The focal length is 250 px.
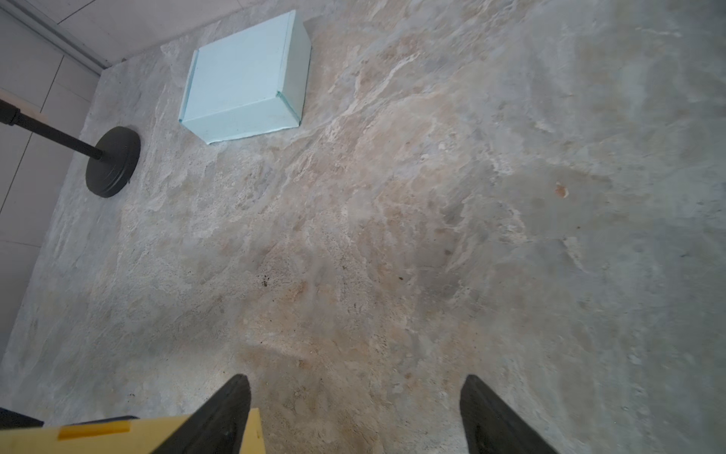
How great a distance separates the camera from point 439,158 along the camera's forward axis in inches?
8.83

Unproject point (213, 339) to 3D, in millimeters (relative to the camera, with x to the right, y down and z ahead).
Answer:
(-144, 94, 272)

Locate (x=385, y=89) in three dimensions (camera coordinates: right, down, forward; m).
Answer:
(0.037, -0.149, 0.262)

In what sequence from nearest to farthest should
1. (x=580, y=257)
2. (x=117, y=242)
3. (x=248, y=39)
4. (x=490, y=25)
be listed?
(x=580, y=257), (x=490, y=25), (x=248, y=39), (x=117, y=242)

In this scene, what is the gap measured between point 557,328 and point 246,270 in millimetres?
274

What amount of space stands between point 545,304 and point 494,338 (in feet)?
0.131

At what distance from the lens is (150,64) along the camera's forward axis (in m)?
0.467

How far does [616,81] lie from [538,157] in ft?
0.235

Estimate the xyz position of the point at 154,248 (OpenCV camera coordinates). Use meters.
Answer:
(-0.263, 0.004, 0.344)

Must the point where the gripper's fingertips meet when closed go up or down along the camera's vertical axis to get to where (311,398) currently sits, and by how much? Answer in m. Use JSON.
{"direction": "down", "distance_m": 0.072}

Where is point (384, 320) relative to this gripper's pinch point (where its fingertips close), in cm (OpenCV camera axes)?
(3.0, 0.9, 11.6)

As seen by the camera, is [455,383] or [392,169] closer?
[455,383]

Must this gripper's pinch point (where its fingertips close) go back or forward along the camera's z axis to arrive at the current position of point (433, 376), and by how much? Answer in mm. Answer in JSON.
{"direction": "forward", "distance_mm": 94}

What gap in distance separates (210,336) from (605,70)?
411 mm

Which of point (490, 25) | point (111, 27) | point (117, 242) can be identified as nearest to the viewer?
point (490, 25)

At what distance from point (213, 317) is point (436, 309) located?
23.2 cm

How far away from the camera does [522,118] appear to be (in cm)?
20.6

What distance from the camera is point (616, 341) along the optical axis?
0.513 ft

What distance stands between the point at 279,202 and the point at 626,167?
0.287m

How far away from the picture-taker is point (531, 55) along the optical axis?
215 mm

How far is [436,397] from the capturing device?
18.5 centimetres

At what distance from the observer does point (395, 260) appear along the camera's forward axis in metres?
0.219

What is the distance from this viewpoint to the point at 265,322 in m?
0.253

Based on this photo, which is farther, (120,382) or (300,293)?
(120,382)

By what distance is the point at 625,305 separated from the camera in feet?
0.520

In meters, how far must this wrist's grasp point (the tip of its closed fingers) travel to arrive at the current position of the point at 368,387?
0.124

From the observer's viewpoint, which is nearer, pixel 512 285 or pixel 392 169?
pixel 512 285
